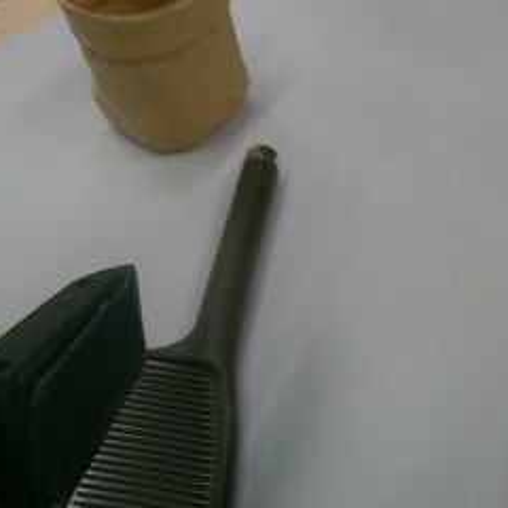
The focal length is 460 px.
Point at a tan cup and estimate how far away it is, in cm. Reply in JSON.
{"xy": [161, 49], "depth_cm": 20.5}
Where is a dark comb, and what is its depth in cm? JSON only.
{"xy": [164, 460], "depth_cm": 15.4}
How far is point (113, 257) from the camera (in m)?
0.21
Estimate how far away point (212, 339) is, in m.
0.18
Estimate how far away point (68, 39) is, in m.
0.32
